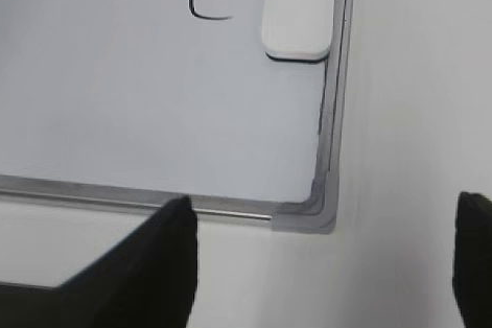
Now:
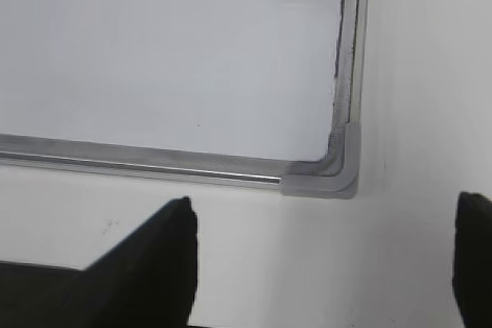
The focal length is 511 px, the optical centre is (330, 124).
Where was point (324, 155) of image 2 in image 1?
[307, 197]
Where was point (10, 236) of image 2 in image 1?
[40, 265]
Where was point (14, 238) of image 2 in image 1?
[42, 266]
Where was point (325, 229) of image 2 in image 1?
[307, 260]
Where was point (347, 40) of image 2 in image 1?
[328, 102]
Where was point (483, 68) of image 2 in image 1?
[440, 127]
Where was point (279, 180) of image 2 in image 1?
[270, 218]
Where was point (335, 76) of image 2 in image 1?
[318, 133]
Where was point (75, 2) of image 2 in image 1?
[101, 68]
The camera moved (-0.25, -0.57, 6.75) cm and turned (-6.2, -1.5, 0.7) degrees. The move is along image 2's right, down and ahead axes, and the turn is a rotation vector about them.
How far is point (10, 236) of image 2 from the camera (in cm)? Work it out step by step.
Same point in image 1: (40, 265)
Lens distortion: small
Corrected for the turn = (40, 265) rotated by (6.2, 1.5, -0.7) degrees = (65, 209)
Parallax in x = 65 - 10 = 55 px
Pixels from centre = 65 - 330 = -265 px
Depth = (focal length * move right - pixels from centre * move ahead) / parallax = (511 * (-0.25) - (-265) * 6.75) / 55 = (-127.75 - (-1788.75)) / 55 = 1661 / 55 = 30.2 cm
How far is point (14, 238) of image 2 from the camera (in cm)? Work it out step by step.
Same point in image 1: (42, 266)
Lens distortion: small
Corrected for the turn = (42, 266) rotated by (6.2, 1.5, -0.7) degrees = (67, 210)
Parallax in x = 67 - 14 = 53 px
Pixels from centre = 67 - 330 = -263 px
Depth = (focal length * move right - pixels from centre * move ahead) / parallax = (511 * (-0.25) - (-263) * 6.75) / 53 = (-127.75 - (-1775.25)) / 53 = 1647.5 / 53 = 31.1 cm
